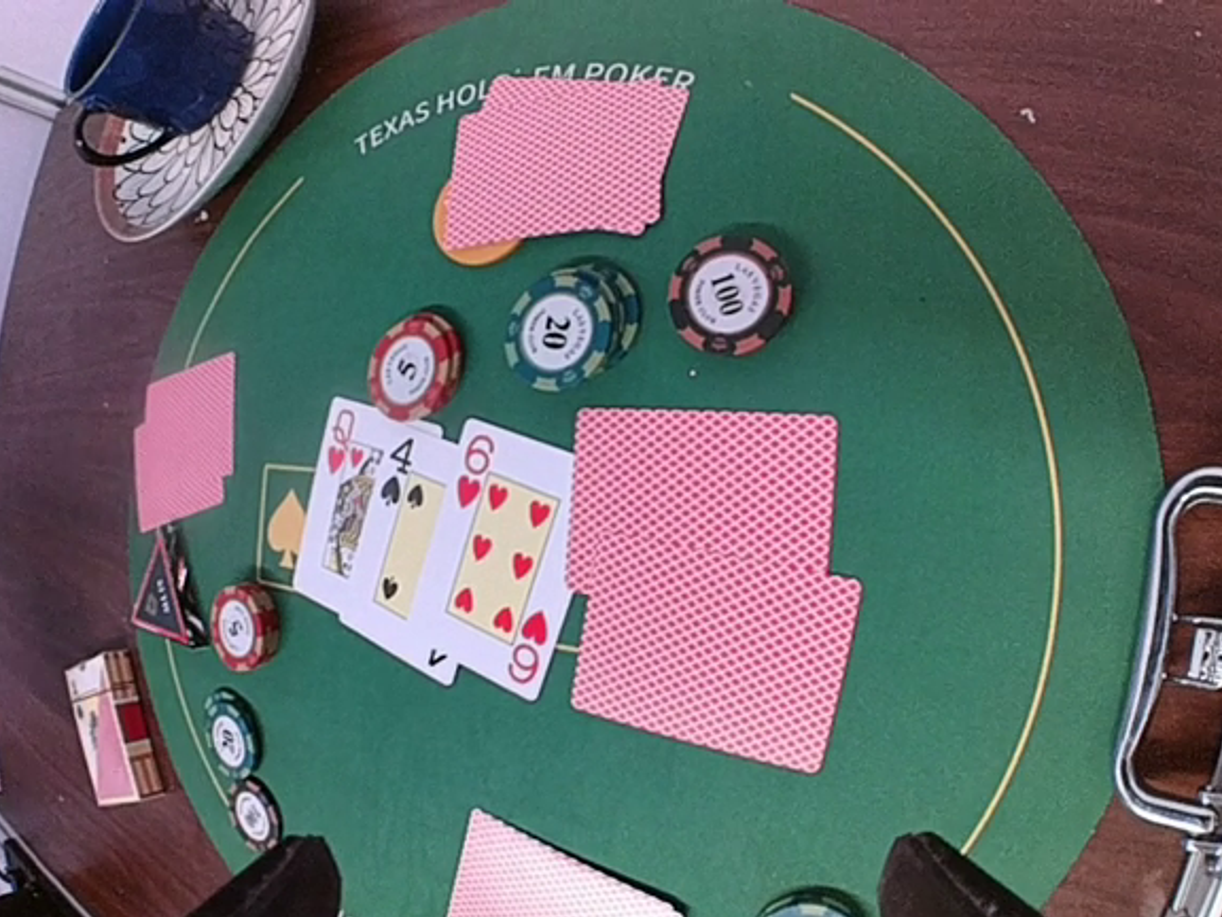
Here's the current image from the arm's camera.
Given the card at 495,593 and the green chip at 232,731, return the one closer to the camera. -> card
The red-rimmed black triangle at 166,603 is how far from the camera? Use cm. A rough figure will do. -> 33
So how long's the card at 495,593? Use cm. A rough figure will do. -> 9
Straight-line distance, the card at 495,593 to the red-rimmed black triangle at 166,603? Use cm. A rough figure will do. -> 20
